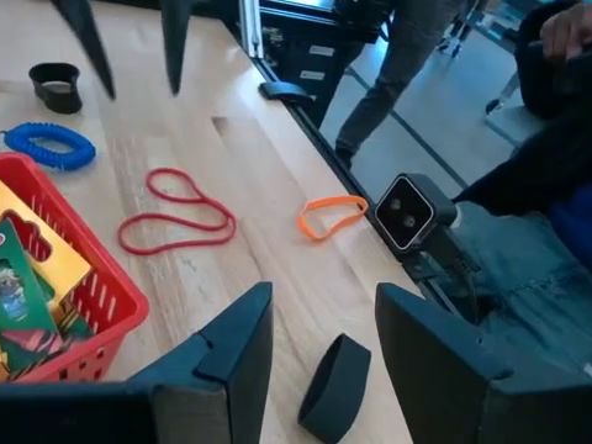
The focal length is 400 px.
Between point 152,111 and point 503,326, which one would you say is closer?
point 152,111

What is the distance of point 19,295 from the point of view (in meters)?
0.154

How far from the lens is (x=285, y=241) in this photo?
0.284m

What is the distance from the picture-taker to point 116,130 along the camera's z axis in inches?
12.34

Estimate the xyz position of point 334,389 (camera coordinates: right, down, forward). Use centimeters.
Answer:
(1.8, 8.0, 19.0)

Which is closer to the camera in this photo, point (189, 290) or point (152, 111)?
point (189, 290)

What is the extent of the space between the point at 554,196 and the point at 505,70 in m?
3.704

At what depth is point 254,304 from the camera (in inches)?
3.53

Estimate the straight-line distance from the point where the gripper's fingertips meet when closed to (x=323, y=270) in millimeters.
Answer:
166

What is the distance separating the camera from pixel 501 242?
715 millimetres

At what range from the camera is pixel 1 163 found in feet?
0.594

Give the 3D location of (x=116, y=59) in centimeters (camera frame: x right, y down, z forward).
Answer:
(-17.7, -16.0, 39.0)

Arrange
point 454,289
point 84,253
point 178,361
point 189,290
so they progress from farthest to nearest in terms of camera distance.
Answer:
1. point 454,289
2. point 189,290
3. point 84,253
4. point 178,361

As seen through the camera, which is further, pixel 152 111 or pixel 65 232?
pixel 152 111

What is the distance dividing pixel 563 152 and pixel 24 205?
30.54 inches

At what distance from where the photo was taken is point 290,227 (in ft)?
0.969

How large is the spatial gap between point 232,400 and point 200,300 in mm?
173

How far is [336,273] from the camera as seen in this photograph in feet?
0.910

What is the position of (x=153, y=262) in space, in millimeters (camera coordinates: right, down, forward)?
(-85, 24, 236)

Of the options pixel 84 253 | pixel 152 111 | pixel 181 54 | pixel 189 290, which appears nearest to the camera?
pixel 84 253

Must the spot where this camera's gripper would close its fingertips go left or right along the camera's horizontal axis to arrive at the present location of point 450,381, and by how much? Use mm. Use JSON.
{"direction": "right", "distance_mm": 18}

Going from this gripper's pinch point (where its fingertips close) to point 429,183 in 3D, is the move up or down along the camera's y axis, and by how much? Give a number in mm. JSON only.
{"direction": "up", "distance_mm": 49}

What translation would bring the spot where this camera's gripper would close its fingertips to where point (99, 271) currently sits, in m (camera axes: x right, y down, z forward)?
(-0.090, 0.001, 0.054)

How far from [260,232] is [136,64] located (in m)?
0.242

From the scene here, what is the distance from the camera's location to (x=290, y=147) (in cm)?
37.4

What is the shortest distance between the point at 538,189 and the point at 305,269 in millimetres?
654

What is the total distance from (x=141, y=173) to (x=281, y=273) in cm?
12.6
